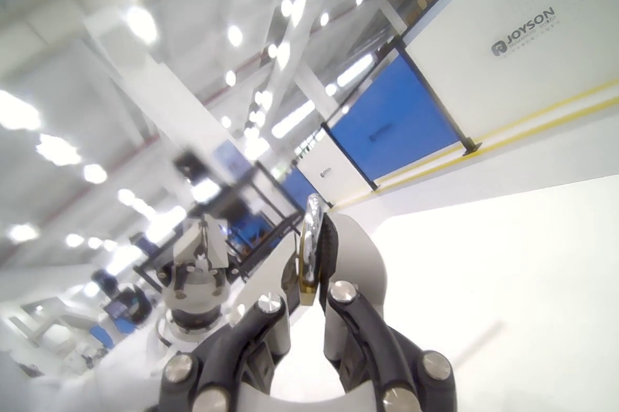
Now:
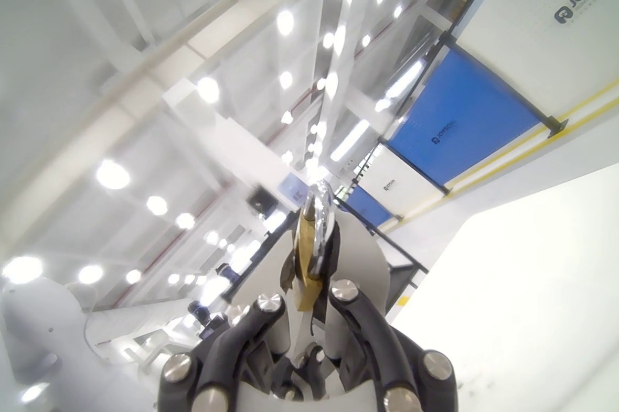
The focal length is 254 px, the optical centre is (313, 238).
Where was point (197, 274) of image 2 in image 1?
[104, 238]
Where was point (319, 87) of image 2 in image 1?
[270, 54]
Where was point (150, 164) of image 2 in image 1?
[55, 100]
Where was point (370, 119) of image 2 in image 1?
[316, 101]
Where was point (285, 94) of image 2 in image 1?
[232, 52]
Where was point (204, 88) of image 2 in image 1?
[137, 23]
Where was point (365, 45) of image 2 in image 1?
[323, 24]
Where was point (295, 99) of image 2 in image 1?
[242, 60]
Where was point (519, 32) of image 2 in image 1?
[460, 54]
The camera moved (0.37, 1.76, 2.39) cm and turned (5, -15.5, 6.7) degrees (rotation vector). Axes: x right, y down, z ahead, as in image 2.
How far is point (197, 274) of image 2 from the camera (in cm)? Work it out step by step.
Same point in image 1: (104, 238)
Lens distortion: small
Without the rotation = (104, 238) rotated by (-5, 15.5, -6.7) degrees = (201, 276)
Disparity in x = 201 - 197 = 4 px, too small to triangulate
Depth: about 556.1 cm
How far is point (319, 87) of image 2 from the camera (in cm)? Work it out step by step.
Same point in image 1: (270, 54)
Lens distortion: small
Without the rotation = (270, 54) rotated by (-5, 15.5, -6.7) degrees = (321, 91)
Disparity in y = 91 - 87 = 4 px, too small to triangulate
Depth: about 431.8 cm
